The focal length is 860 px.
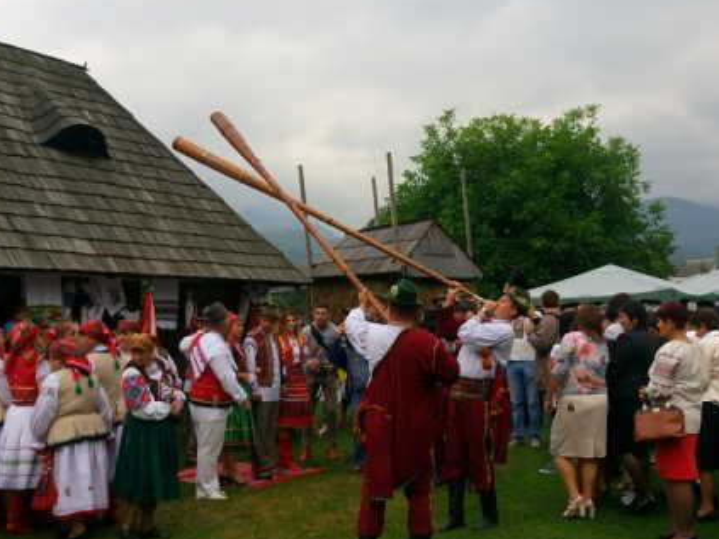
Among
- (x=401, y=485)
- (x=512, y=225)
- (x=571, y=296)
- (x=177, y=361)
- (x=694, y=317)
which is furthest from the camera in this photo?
(x=512, y=225)

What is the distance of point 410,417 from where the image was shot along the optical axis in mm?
5885

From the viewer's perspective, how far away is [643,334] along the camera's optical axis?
24.4 feet

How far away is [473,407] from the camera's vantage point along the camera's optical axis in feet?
22.7

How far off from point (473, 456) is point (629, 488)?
204cm

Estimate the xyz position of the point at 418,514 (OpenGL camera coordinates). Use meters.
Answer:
(0.40, -1.65, -5.88)

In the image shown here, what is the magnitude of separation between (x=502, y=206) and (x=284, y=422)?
29636 mm

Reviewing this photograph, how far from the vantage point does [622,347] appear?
296 inches

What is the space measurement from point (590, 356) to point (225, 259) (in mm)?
7525

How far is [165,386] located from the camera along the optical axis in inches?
279

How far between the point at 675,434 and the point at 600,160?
3618 cm

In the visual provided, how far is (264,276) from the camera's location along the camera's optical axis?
1378cm

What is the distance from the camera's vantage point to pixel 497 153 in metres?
40.2

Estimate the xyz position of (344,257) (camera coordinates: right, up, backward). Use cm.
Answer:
(-43, 34, -2412)

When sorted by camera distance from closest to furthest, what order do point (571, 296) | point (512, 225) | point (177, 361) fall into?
point (177, 361)
point (571, 296)
point (512, 225)

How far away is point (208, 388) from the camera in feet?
27.6

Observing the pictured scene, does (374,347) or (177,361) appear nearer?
(374,347)

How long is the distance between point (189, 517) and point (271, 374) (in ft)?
7.54

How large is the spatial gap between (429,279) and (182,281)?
10.8 m

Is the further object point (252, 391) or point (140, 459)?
point (252, 391)

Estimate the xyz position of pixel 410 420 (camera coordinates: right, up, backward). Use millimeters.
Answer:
(345, -1024, -5882)

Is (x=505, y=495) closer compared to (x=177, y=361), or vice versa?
(x=505, y=495)

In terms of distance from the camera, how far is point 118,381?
7.36 m
